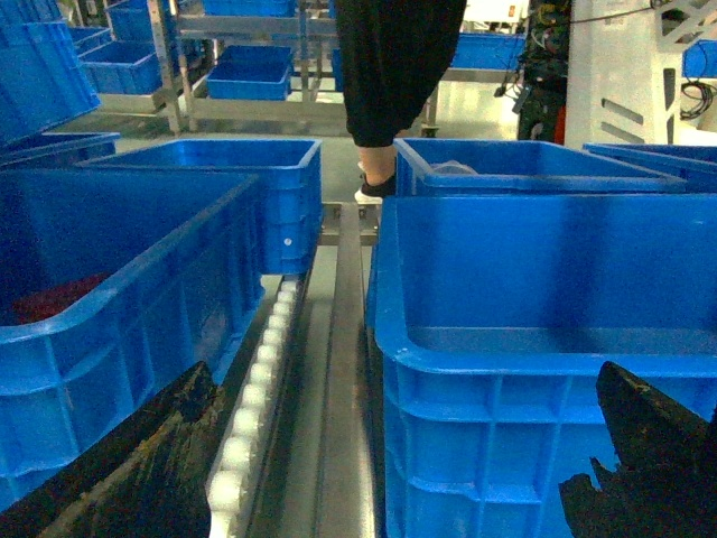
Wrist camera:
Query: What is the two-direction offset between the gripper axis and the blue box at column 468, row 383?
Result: 3.4 cm right / 6.6 cm down
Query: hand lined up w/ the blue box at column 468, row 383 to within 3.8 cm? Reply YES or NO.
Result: NO
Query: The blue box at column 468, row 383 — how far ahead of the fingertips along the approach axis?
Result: 6.9 cm
